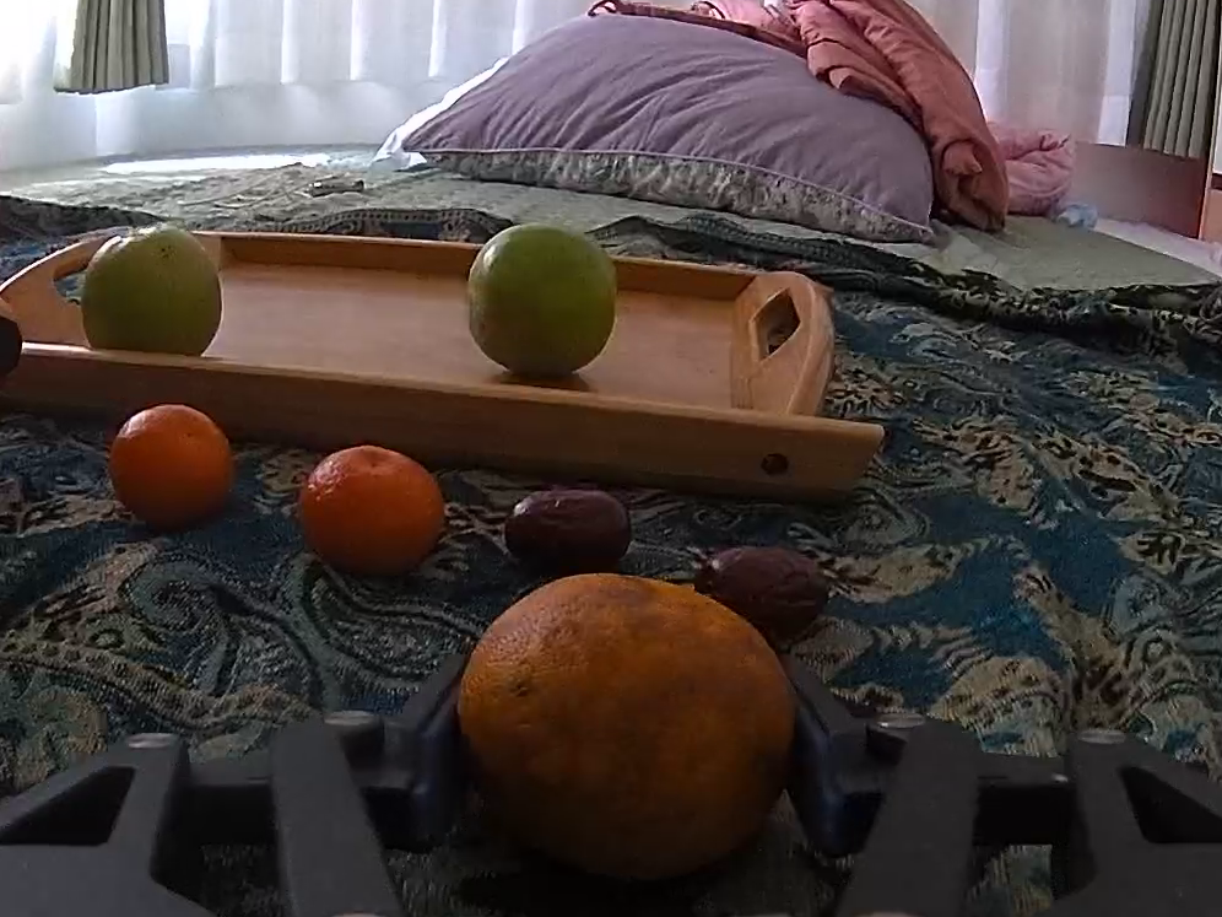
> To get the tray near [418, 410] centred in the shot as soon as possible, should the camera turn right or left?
left
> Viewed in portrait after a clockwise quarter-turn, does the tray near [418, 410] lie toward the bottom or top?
top
